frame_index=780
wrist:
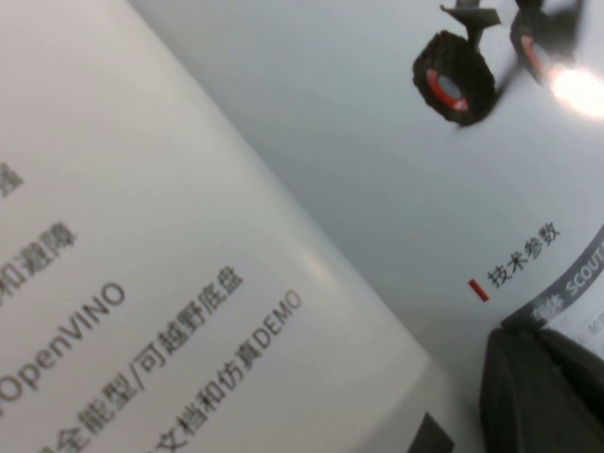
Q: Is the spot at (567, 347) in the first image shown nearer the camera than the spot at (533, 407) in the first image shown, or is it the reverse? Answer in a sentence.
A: The spot at (533, 407) in the first image shown is closer.
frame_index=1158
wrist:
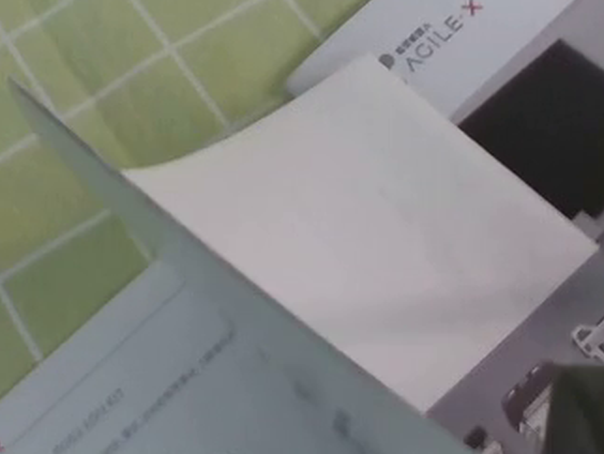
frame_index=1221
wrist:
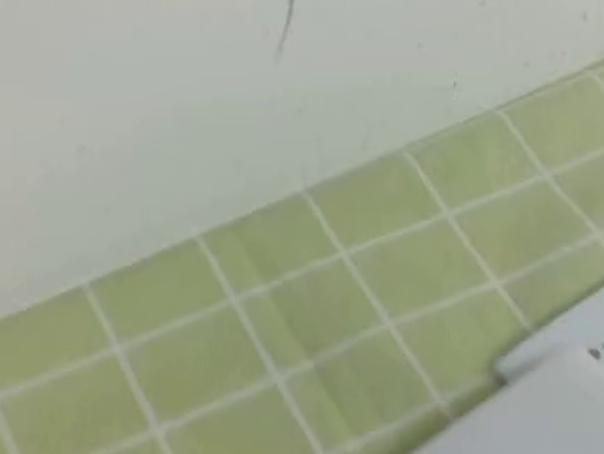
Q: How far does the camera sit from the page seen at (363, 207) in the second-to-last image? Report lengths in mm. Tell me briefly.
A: About 416 mm from the camera.
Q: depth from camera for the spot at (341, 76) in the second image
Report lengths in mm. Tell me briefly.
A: 441 mm or so.
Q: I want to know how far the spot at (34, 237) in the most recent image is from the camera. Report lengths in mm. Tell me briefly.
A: Roughly 459 mm from the viewpoint.
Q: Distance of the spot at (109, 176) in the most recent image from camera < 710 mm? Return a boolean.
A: True
